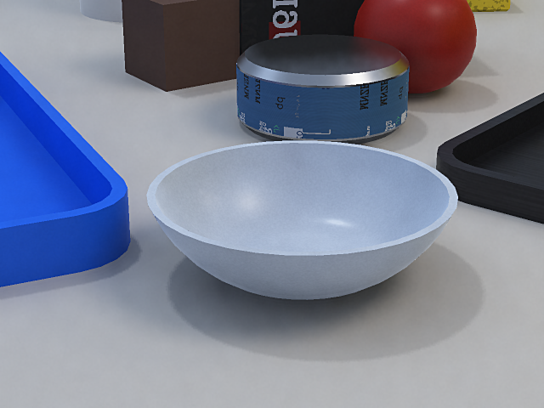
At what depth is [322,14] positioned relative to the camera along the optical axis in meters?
0.653

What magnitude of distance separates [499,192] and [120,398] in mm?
198

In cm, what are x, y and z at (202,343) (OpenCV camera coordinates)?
(-2.2, 4.5, 37.5)

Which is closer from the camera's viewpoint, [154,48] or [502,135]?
[502,135]

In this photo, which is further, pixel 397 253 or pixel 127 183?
pixel 127 183

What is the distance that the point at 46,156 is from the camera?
1.738 feet

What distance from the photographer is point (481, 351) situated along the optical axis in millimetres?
370

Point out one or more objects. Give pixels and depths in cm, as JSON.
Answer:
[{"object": "can", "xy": [322, 88], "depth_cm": 53.6}]

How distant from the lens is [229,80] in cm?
65.6

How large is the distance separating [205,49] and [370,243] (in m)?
0.238

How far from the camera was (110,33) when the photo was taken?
75.6cm

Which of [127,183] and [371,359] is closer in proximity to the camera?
[371,359]

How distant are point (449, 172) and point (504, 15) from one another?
345 millimetres

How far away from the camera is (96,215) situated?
0.421m

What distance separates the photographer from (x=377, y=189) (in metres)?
0.451

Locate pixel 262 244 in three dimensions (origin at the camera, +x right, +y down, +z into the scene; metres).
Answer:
(-0.004, 0.015, 0.437)

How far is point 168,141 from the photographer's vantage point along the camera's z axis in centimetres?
55.9

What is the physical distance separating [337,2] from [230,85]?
7.6cm
